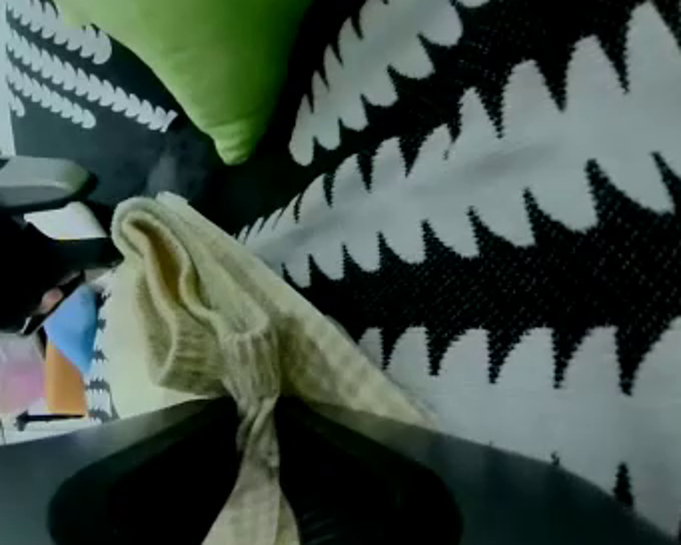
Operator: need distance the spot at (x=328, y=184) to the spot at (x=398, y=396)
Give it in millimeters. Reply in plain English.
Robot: Between the spot at (x=328, y=184) and the spot at (x=398, y=396), the distance is 82 mm.
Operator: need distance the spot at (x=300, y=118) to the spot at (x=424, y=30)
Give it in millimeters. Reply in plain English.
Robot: Between the spot at (x=300, y=118) and the spot at (x=424, y=30), the distance is 77 mm.
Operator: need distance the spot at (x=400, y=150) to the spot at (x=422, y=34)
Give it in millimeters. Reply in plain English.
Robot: Between the spot at (x=400, y=150) and the spot at (x=422, y=34), the distance is 36 mm.
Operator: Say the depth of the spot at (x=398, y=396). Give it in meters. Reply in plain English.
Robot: In this image, the depth of the spot at (x=398, y=396) is roughly 0.104 m.
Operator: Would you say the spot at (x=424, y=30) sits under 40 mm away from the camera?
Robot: Nope.
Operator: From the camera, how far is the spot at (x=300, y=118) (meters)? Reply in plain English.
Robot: The depth of the spot at (x=300, y=118) is 0.138 m.
